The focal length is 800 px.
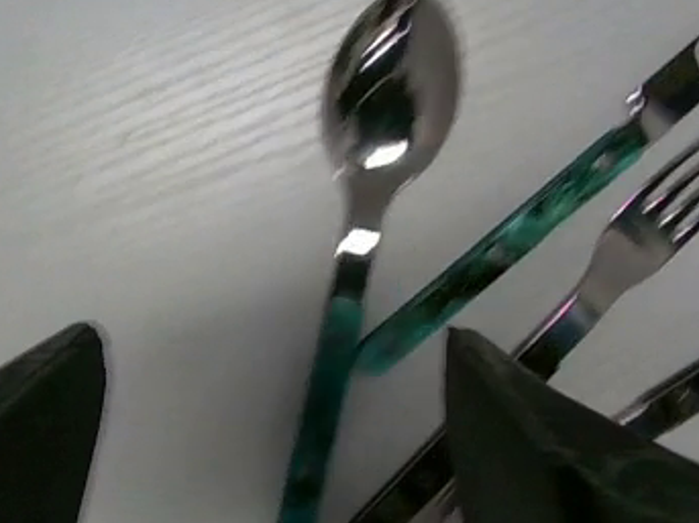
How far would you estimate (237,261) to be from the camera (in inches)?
10.34

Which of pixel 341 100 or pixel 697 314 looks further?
pixel 697 314

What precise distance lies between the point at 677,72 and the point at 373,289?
122mm

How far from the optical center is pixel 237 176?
0.260 metres

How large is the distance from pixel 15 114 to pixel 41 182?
2.3 centimetres

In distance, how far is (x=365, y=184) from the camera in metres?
0.260

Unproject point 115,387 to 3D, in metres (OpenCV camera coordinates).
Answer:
(-0.079, 0.042, 0.264)

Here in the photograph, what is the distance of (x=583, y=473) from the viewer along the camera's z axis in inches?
3.18

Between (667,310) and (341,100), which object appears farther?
(667,310)

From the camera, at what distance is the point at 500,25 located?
0.261 meters

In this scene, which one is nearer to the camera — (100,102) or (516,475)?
(516,475)

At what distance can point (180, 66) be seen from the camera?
25.5 centimetres

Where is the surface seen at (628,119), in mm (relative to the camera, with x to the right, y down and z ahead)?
(91, -47, 266)

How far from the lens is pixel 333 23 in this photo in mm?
257

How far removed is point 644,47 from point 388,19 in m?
0.087

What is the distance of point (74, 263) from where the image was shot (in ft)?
0.850

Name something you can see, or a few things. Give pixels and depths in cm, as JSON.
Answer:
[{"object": "teal spoon", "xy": [353, 247], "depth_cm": 26.3}, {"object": "teal knife", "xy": [644, 110], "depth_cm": 26.6}]

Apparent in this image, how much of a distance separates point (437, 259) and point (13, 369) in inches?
6.77
